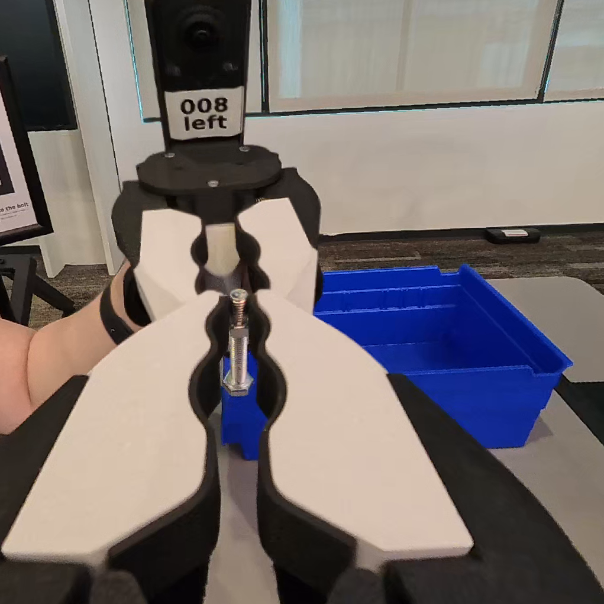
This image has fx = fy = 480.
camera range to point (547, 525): 71 millimeters
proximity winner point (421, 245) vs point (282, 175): Point (282, 175)
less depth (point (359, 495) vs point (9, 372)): Point (359, 495)
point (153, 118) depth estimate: 2736 millimeters
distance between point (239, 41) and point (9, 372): 340 millimeters
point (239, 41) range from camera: 215 millimeters
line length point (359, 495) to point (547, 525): 26 millimeters
